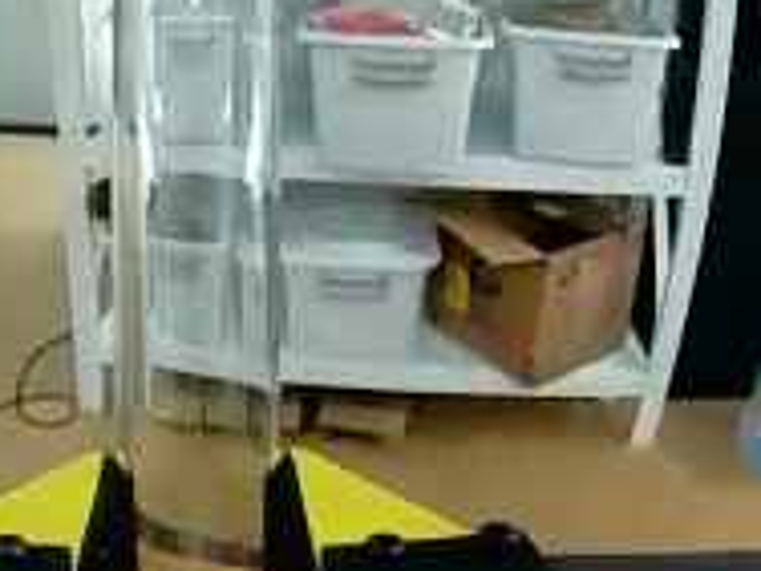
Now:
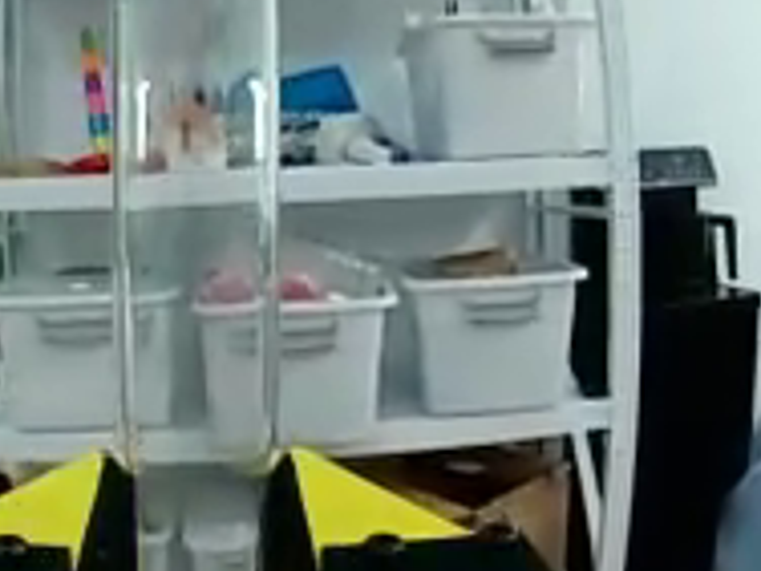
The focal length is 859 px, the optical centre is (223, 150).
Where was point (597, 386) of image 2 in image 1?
[678, 154]
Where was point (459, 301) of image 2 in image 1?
[554, 52]
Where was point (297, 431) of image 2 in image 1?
[387, 158]
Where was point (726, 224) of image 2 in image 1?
out of view
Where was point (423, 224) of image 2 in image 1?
out of view
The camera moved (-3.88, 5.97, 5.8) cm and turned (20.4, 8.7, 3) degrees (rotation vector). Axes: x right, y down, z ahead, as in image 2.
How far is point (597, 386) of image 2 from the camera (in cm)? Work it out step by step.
Match in image 1: (678, 154)
Lens distortion: too large to triangulate
Estimated depth ≈ 141.1 cm
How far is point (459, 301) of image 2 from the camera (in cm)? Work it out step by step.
Match in image 1: (554, 52)
Lens distortion: too large to triangulate
Estimated depth ≈ 128.6 cm
